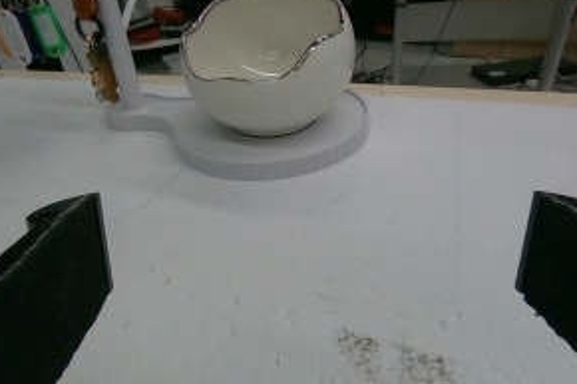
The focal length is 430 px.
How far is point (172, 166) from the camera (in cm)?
34.7
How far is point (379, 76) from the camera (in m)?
2.126
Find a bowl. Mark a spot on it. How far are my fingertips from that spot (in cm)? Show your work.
Where the fingertips would meet: at (300, 217), depth ≈ 11.2 cm
Bowl: at (267, 42), depth ≈ 37.9 cm
Ahead = object depth − fingertip depth = 37.9 − 11.2 = 26.7 cm
Right of the fingertips ≈ -0.8 cm
Down from the fingertips ≈ -13.7 cm
Total distance = √(ahead² + right² + down²) = √(26.7² + (-0.8)² + (-13.7)²) = 30.0 cm
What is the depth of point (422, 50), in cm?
243.0
